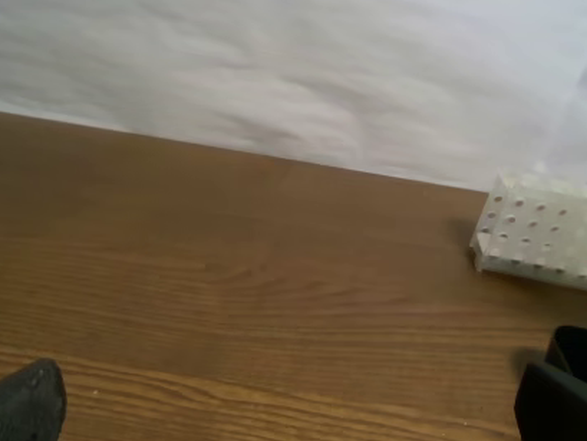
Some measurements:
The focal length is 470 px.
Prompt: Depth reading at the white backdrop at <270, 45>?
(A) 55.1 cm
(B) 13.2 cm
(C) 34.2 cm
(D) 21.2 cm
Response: A

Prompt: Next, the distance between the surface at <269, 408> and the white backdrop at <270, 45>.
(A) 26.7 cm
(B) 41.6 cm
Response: B

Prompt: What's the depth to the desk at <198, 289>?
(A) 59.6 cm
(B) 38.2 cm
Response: B

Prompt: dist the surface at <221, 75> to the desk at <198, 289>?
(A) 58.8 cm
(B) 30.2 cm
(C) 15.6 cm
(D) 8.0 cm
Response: B

